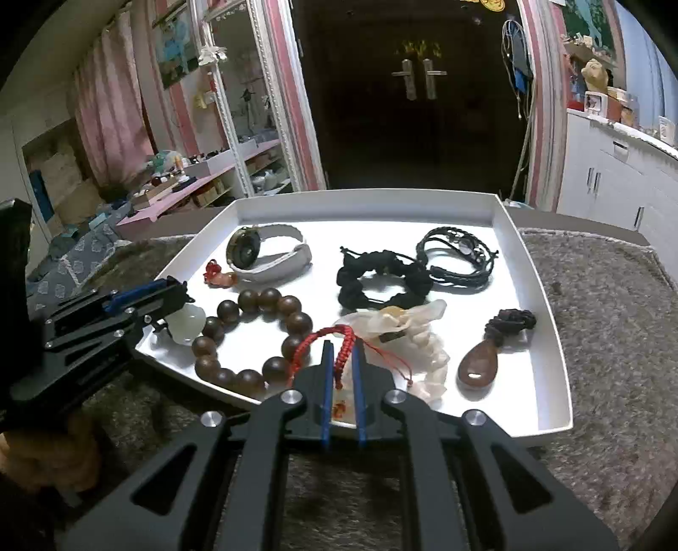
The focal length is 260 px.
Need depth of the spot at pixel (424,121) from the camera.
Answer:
Maybe 1325 mm.
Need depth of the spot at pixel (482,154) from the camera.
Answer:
Maybe 1336 mm.
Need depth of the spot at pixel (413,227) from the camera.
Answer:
Maybe 266 mm.
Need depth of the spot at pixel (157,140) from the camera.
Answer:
Maybe 1506 mm.
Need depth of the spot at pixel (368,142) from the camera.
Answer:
Maybe 1531 mm.
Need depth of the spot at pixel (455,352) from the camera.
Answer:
Maybe 149 mm.
